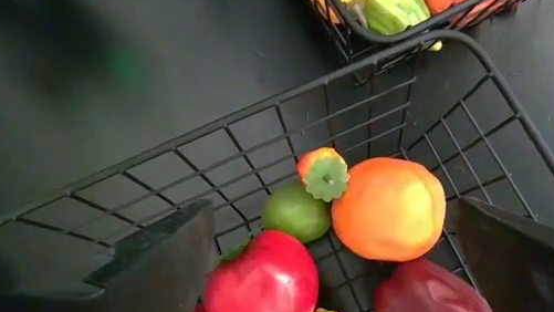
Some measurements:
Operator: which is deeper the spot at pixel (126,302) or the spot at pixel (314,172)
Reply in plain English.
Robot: The spot at pixel (314,172) is farther.
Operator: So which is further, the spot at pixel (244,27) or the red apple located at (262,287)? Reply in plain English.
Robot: The spot at pixel (244,27), by depth.
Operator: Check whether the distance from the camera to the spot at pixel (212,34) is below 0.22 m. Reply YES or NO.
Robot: NO
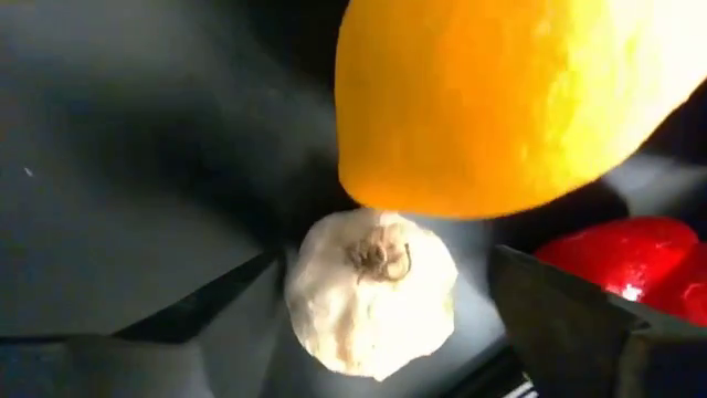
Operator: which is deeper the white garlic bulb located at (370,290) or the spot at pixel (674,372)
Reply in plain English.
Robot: The white garlic bulb located at (370,290) is farther.
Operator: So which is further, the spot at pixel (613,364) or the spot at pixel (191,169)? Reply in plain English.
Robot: The spot at pixel (191,169), by depth.
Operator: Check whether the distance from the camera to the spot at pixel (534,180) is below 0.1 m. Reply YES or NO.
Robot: YES
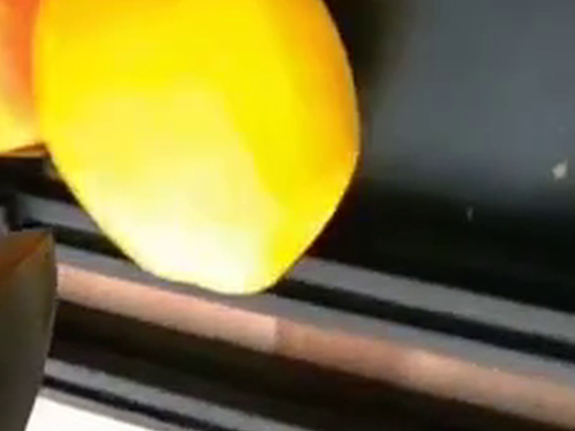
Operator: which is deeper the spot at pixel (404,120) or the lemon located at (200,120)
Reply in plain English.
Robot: The spot at pixel (404,120) is farther.
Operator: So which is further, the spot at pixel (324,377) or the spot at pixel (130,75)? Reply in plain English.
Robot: The spot at pixel (324,377), by depth.
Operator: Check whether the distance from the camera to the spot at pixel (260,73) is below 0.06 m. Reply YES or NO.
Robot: NO
